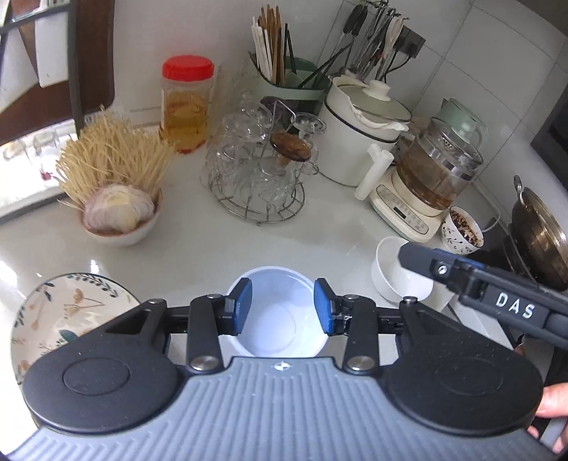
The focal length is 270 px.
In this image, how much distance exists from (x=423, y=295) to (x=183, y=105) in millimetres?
508

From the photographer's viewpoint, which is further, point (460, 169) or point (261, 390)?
point (460, 169)

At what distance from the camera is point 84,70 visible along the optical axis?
26.1 centimetres

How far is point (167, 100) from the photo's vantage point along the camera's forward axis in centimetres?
39.2

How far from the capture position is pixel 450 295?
0.45 m

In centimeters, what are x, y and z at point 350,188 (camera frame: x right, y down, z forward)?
(14.3, -7.4, 55.2)

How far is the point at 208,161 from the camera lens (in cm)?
35.7

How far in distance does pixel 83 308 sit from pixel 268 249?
0.27 m

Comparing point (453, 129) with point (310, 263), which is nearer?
point (310, 263)

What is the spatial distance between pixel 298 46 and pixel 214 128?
0.28 m

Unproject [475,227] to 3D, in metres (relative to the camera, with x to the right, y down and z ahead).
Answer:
(0.477, 0.011, 0.534)

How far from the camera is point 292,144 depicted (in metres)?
0.34

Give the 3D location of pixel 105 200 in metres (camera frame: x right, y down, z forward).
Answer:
(-0.190, -0.024, 0.237)

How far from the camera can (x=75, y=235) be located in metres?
0.29

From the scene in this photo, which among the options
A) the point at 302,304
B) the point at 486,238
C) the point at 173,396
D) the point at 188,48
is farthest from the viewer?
the point at 486,238

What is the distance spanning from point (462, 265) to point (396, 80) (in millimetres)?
882

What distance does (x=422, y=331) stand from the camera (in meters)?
0.07

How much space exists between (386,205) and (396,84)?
0.58m

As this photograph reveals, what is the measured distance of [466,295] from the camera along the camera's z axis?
11.7 centimetres

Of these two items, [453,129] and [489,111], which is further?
[489,111]

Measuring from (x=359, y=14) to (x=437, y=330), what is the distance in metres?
0.63

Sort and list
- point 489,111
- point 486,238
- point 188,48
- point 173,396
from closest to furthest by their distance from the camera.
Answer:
point 173,396 → point 188,48 → point 486,238 → point 489,111

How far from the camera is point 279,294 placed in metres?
0.33
